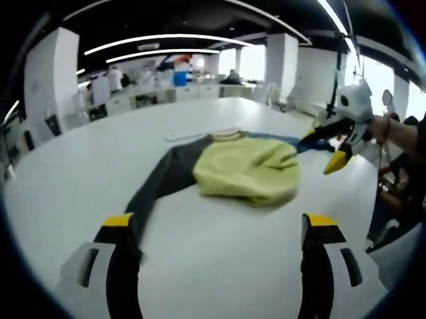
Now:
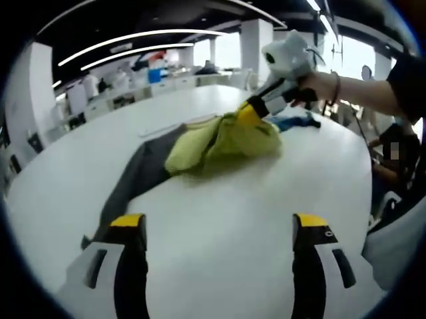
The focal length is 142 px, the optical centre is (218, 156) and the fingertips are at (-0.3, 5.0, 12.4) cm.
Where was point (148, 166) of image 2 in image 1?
[175, 171]
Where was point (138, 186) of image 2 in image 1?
[164, 188]
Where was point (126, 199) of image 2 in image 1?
[151, 200]
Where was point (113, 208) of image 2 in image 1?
[137, 207]
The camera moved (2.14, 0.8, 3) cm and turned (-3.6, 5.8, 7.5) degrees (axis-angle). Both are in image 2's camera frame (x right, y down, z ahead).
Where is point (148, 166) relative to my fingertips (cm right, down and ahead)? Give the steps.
In image 1: (175, 171)
Lens distortion: too large to triangulate
Estimated depth ≈ 26.5 cm
Right of the camera ≈ -14.2 cm
Down from the camera ≈ 2.0 cm
From the fingertips = (right, down, depth) - fingertips = (-14.2, 2.0, 26.5) - (-0.3, 5.0, 12.4) = (-13.9, -3.0, 14.1) cm
Between the fingers? no
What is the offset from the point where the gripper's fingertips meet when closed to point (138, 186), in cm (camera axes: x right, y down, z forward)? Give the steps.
In image 1: (164, 188)
Lens distortion: too large to triangulate
Estimated depth ≈ 22.3 cm
Right of the camera ≈ -14.5 cm
Down from the camera ≈ 5.4 cm
From the fingertips = (right, down, depth) - fingertips = (-14.5, 5.4, 22.3) - (-0.3, 5.0, 12.4) = (-14.2, 0.4, 9.9) cm
Between the fingers? no
